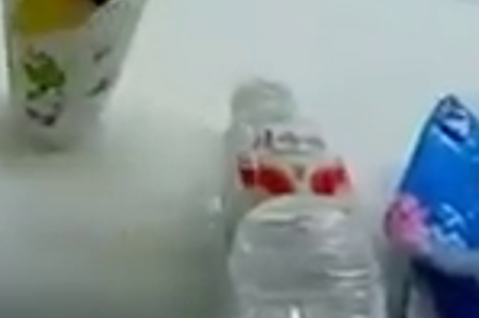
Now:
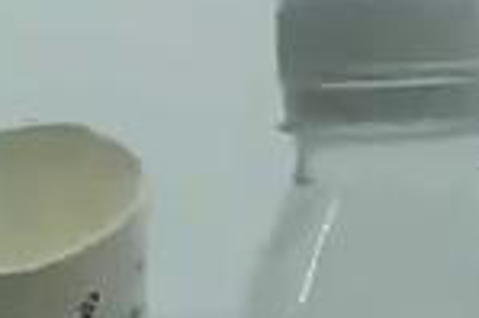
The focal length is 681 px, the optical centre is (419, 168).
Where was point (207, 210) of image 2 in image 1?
[136, 49]
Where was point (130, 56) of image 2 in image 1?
out of view
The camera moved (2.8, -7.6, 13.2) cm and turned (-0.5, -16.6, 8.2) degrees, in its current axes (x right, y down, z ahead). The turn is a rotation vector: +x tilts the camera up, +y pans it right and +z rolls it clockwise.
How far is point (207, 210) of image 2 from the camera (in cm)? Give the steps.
Match in image 1: (136, 49)
Lens distortion: too large to triangulate
Depth by eye ~ 28.3 cm
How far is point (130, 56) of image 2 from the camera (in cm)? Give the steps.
Match in image 1: out of view, so can't triangulate
Depth by eye ~ 37.7 cm
